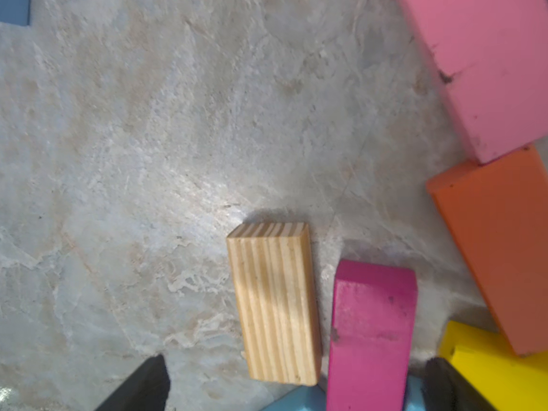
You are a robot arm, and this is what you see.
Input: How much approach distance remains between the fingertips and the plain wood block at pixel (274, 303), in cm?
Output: 3.1 centimetres
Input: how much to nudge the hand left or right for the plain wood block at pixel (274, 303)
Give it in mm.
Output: 11 millimetres left
